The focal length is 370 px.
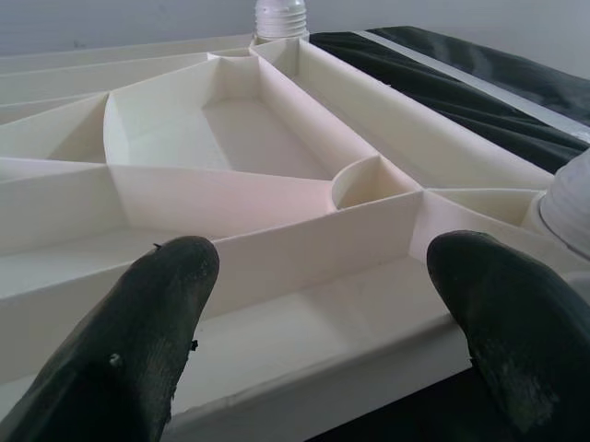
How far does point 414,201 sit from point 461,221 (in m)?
0.018

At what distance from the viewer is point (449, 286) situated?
0.091 m

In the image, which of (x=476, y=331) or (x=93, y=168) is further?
(x=93, y=168)

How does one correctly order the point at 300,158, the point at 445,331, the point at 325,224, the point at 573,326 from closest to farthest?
the point at 573,326
the point at 445,331
the point at 325,224
the point at 300,158

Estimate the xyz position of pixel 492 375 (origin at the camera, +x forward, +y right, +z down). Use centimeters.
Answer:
(7.0, 3.7, 3.0)

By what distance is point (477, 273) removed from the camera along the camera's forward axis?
3.17 inches

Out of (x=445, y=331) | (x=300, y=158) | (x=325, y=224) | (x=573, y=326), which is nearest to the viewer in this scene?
(x=573, y=326)

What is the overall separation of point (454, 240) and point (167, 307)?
0.220 ft

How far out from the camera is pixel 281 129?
0.828ft

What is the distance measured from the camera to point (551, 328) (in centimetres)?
6.4

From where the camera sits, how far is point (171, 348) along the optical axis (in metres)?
0.078

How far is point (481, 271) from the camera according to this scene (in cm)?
8.0

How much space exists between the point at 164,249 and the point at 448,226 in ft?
0.322

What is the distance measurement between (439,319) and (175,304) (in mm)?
62

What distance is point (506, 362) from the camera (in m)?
0.065

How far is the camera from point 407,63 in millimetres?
326

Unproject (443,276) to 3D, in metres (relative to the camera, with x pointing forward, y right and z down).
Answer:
(0.093, 0.037, 0.015)

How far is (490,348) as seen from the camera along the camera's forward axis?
0.073m

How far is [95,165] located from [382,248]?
0.130 metres

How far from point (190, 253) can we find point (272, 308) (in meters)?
0.068

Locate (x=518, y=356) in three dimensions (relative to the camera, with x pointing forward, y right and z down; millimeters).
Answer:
(64, 39, 24)

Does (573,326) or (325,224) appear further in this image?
(325,224)

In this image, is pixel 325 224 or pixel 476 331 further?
pixel 325 224
